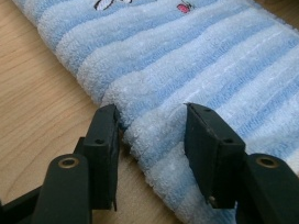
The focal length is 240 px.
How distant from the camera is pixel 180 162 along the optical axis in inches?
3.59

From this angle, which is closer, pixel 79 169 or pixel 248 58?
pixel 79 169

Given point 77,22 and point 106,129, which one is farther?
point 77,22

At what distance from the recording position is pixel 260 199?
0.196 ft

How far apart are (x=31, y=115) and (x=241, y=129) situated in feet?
0.311

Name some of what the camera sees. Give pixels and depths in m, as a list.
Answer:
- towel [201,50]: 0.115 m

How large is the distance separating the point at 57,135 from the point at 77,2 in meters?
0.072

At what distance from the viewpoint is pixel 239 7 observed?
6.01 inches

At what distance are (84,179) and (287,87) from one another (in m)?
0.097

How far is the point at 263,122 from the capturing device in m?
0.102

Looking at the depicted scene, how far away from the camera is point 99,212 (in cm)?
9.7

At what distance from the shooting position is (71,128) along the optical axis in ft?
0.367

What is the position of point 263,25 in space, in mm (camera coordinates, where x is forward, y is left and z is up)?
(145, -66, 51)

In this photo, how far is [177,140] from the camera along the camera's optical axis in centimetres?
9.5

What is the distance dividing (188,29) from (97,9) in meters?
0.050

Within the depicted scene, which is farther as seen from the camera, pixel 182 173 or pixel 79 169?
pixel 182 173

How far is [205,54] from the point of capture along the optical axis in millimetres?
114

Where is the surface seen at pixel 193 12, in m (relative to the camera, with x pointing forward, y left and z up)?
(0.144, -0.026, 0.059)
